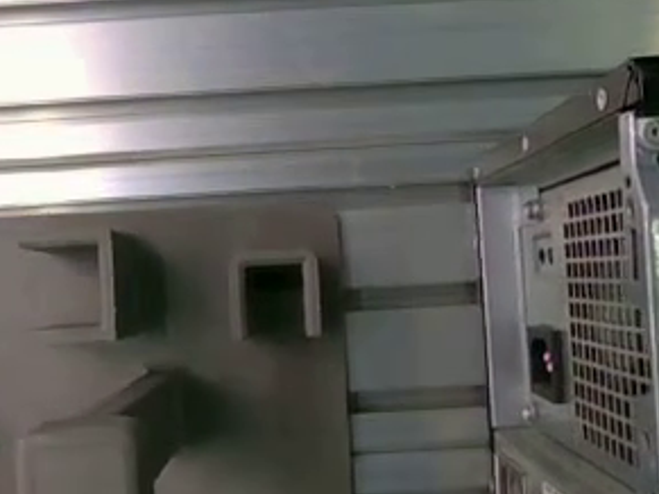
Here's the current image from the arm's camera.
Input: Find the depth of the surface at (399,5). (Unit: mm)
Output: 356 millimeters
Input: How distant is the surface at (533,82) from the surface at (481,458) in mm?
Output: 149 millimeters
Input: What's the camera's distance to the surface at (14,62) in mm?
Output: 349 millimeters
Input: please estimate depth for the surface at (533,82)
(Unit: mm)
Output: 356 millimeters
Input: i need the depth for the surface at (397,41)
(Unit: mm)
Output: 355 millimeters
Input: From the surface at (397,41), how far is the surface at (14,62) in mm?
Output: 151 millimeters
